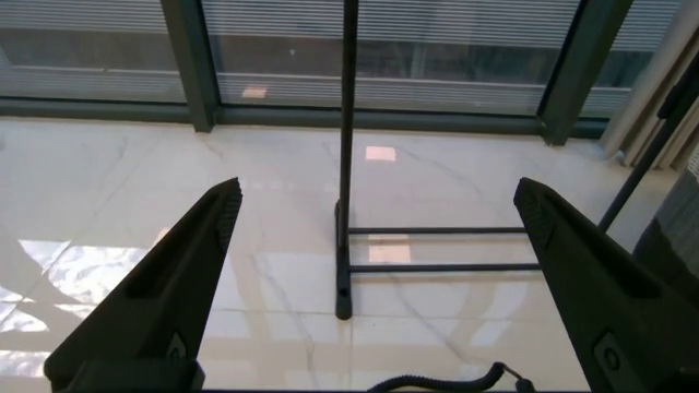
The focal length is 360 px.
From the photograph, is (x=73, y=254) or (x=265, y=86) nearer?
(x=73, y=254)

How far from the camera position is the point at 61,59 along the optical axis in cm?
142.7

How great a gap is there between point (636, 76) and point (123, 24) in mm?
2047

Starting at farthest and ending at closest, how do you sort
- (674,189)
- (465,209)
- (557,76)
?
(557,76)
(465,209)
(674,189)

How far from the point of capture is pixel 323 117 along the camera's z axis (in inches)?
59.82

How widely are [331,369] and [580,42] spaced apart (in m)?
1.44

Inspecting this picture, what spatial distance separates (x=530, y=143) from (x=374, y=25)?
81.7cm

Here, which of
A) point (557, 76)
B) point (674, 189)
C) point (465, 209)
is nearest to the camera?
point (674, 189)

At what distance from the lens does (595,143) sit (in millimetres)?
1537

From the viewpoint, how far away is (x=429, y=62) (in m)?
1.46

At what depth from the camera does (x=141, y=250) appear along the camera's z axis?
956 mm

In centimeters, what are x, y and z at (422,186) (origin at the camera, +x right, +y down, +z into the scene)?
(26.8, -4.8, 125.2)

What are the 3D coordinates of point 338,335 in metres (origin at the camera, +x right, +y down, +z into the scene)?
(-0.018, 0.309, 0.808)

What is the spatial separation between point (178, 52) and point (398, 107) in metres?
0.89

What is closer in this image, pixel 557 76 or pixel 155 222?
pixel 155 222

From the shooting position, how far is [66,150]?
4.304 feet

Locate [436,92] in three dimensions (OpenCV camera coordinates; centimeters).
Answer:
(39.0, -46.4, 153.0)

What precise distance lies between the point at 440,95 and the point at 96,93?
1.48 meters

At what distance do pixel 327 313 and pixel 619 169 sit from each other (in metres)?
1.31

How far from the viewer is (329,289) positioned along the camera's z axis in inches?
35.40

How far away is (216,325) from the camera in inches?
31.58

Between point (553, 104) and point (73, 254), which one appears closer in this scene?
point (73, 254)

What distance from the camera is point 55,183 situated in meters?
1.16
